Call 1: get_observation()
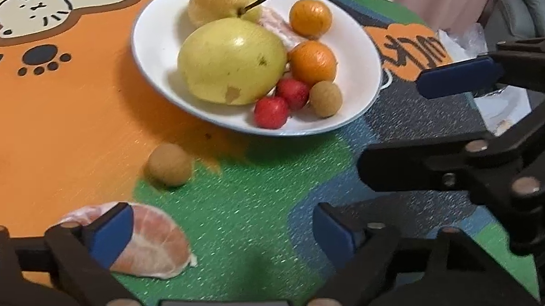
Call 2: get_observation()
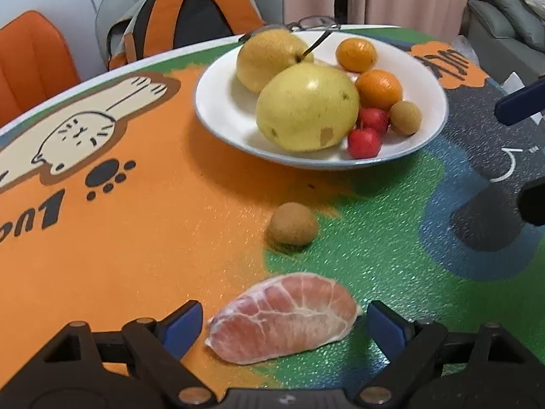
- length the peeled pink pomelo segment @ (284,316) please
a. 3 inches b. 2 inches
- a. 3 inches
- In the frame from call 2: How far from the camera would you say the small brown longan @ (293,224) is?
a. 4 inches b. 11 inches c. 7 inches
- c. 7 inches
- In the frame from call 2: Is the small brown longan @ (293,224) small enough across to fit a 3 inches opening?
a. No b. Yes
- b. Yes
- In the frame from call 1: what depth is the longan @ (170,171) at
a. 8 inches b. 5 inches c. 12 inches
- a. 8 inches
